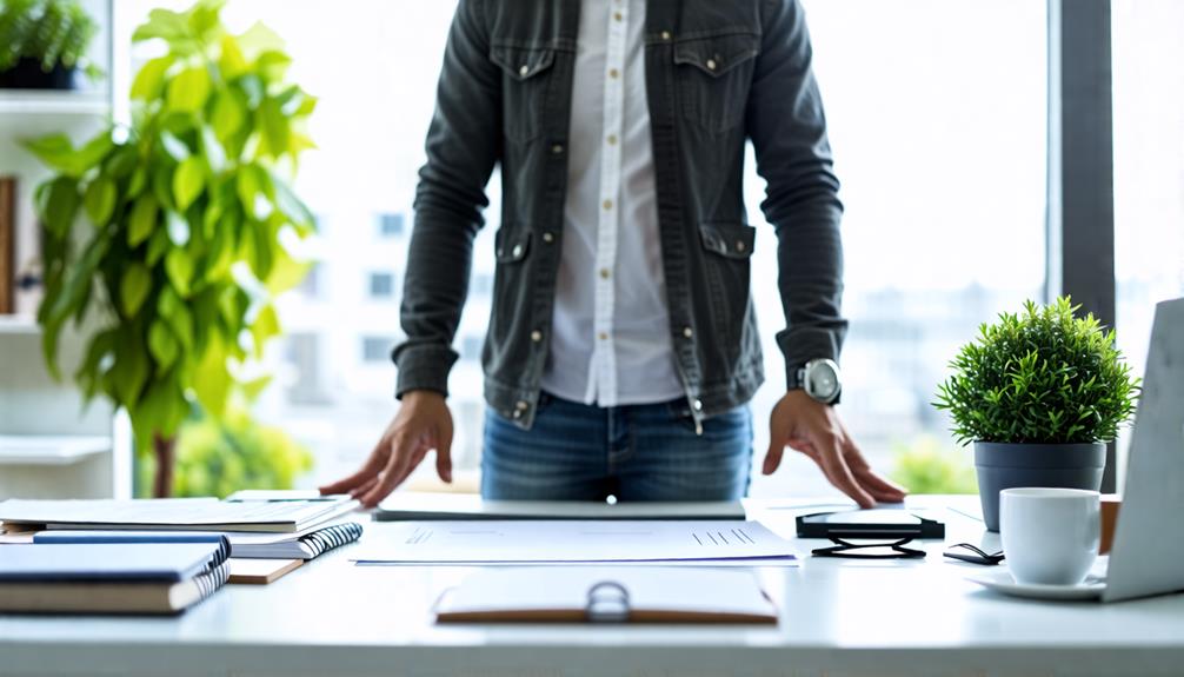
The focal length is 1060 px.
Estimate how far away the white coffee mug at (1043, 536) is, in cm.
82.0
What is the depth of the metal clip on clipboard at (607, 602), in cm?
72.4
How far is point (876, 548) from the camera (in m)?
0.99
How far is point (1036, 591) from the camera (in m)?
0.79
